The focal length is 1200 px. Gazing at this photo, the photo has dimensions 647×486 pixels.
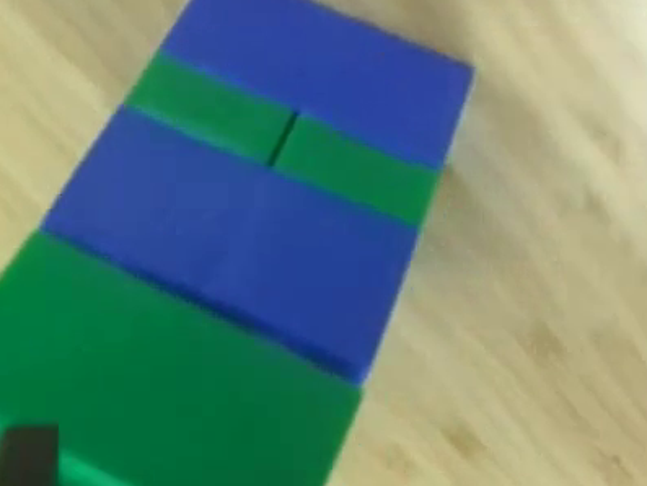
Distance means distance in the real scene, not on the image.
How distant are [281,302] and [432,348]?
12.6 cm

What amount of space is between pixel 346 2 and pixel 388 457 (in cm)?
15.3

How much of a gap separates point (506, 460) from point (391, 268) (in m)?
0.14

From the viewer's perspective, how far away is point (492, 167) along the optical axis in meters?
0.30

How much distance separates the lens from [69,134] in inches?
12.80

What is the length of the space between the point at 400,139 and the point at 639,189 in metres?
0.07

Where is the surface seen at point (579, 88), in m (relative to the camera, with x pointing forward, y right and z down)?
(0.277, 0.056, -0.034)

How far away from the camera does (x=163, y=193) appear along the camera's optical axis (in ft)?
0.76

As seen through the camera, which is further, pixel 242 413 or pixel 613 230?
pixel 613 230

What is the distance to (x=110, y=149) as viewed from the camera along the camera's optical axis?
234mm

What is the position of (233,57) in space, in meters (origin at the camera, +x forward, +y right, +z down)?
(0.258, -0.020, -0.039)

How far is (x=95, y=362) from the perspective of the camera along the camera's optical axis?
0.660 ft

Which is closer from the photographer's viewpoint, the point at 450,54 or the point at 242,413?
the point at 242,413

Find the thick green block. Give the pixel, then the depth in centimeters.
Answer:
(144, 375), 20.2 centimeters

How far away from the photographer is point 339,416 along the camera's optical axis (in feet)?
0.68

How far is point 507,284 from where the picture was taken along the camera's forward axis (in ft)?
1.04

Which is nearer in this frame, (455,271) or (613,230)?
(613,230)

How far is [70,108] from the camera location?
0.32 m
